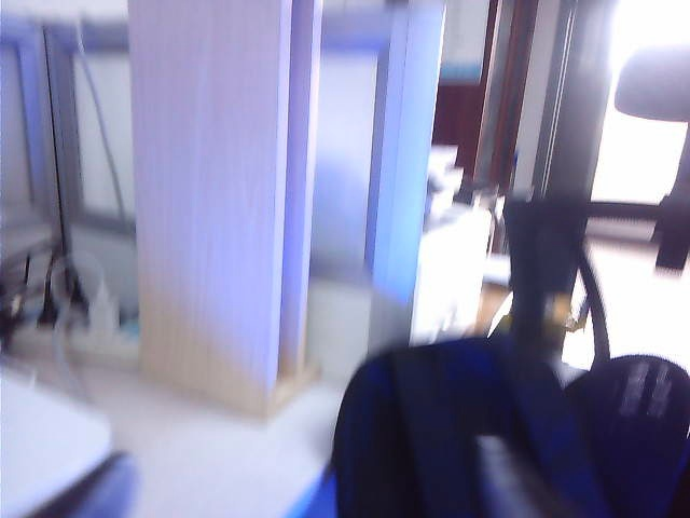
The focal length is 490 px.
Question: What's the depth to the point at [125, 480]?
Answer: I'd say 9.3 centimetres.

Question: The point at [170, 36] closer than the point at [35, 122]? Reply YES or NO.
Answer: YES.

Question: Is the point at [190, 107] less than 40 centimetres out from the lens? Reply YES or NO.
Answer: NO.

